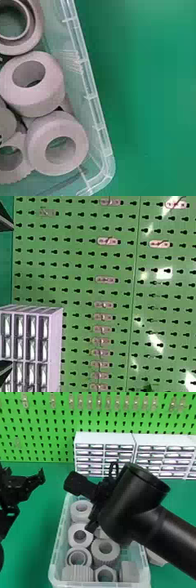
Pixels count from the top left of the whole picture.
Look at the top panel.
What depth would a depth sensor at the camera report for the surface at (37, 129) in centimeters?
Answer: about 24.6cm
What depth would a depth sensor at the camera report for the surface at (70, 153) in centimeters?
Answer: about 28.5cm
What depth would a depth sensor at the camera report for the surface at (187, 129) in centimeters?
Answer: about 55.2cm
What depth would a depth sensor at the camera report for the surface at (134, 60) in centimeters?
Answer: about 41.1cm
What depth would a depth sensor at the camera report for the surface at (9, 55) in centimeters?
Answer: about 24.5cm
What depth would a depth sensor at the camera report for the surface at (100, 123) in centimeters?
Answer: about 24.2cm
